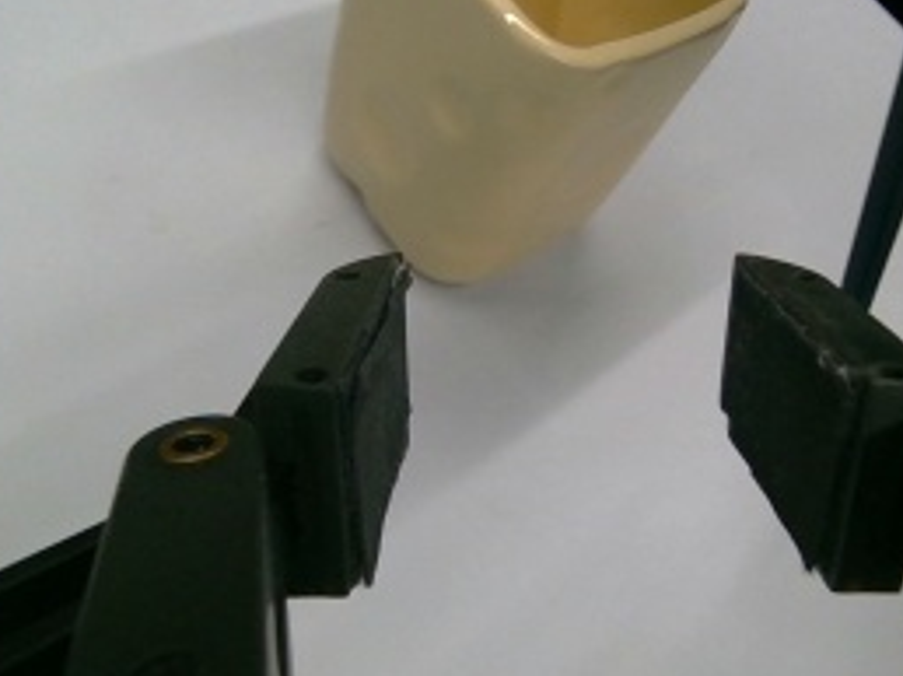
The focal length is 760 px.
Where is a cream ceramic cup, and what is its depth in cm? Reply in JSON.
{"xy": [481, 134], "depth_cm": 19.3}
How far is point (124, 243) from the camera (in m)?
0.231
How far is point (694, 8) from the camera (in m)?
0.218
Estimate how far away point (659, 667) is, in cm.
22.7
